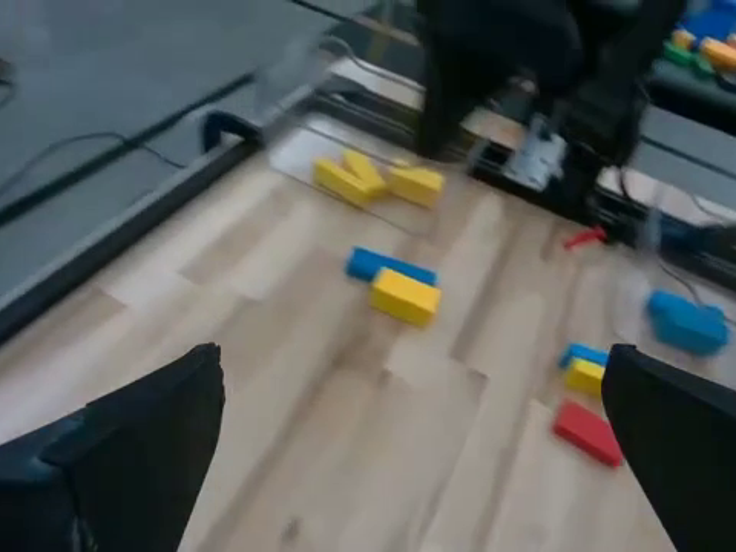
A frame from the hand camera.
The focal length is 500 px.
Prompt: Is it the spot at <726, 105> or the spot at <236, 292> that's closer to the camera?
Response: The spot at <236, 292>

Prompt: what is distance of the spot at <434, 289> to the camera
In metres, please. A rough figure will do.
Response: 0.48 m

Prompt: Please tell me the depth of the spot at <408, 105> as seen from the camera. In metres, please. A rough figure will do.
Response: 0.73 m

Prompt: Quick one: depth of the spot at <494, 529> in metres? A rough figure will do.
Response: 0.36 m

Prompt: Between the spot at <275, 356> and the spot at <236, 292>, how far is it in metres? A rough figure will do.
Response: 0.08 m

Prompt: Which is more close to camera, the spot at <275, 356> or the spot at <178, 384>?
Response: The spot at <178, 384>

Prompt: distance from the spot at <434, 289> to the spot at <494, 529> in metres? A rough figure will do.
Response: 0.21 m

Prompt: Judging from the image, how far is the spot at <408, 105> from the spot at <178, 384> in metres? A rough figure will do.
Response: 0.71 m

